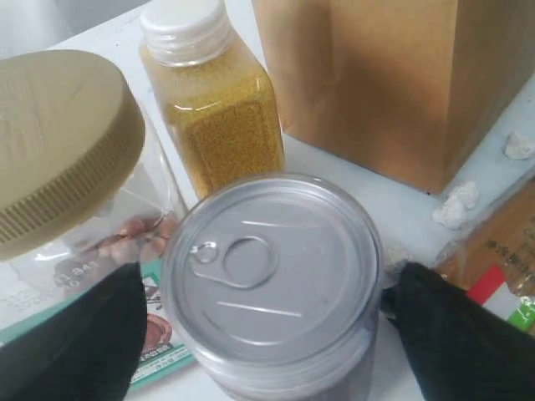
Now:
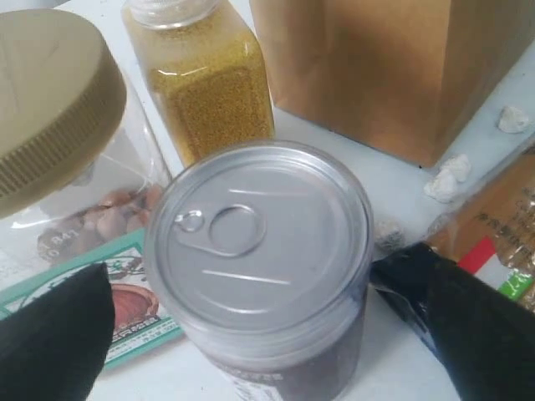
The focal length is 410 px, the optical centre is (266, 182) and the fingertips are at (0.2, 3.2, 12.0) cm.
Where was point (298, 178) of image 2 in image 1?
[309, 209]
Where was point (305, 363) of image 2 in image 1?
[318, 394]
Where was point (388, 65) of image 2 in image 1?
[394, 96]
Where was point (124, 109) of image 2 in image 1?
[143, 145]
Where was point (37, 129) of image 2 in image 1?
[63, 168]
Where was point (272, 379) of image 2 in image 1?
out of view
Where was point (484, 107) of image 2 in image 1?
[491, 133]
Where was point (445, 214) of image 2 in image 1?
[454, 241]
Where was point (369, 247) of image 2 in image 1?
[380, 277]
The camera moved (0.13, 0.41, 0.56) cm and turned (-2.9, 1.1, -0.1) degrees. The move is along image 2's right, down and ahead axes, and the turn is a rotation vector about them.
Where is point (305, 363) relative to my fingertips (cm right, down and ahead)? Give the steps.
Match in image 1: (318, 394)
Lens distortion: small
Without the rotation = (318, 394) rotated by (2.9, -1.1, 0.1) degrees = (309, 368)
Shift in y = 368 - 363 = 5 px, too small to triangulate
Depth by eye ≈ 13.1 cm
Right of the camera = (x - centre x) × depth / focal length = (305 - 266) × 13.1 / 410 = 1.2 cm
Down from the camera = (y - centre y) × depth / focal length = (363 - 182) × 13.1 / 410 = 5.8 cm
Offset = (right, down, depth) - fingertips = (1.2, 5.8, 13.1) - (0.2, 3.2, 12.0) = (1.0, 2.6, 1.1) cm
Between the fingers? no
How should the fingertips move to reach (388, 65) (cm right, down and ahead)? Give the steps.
Match in image 1: (394, 96)
Lens distortion: small
Without the rotation = (394, 96) rotated by (2.9, -1.1, 0.1) degrees = (387, 75)
Shift in y = 75 - 65 = 10 px
Pixels from centre = 75 - 182 = -107 px
Depth = (focal length × move down - pixels from centre × move ahead) / shift = (410 × 0.41 - (-107) × 0.56) / 10 = (168.1 - (-59.92)) / 10 = 228.02 / 10 = 22.8 cm
Right of the camera = (x - centre x) × depth / focal length = (388 - 266) × 22.8 / 410 = 6.8 cm
Down from the camera = (y - centre y) × depth / focal length = (65 - 182) × 22.8 / 410 = -6.5 cm
Offset = (right, down, depth) - fingertips = (6.8, -6.5, 22.8) - (0.2, 3.2, 12.0) = (6.6, -9.7, 10.8) cm
Between the fingers? no
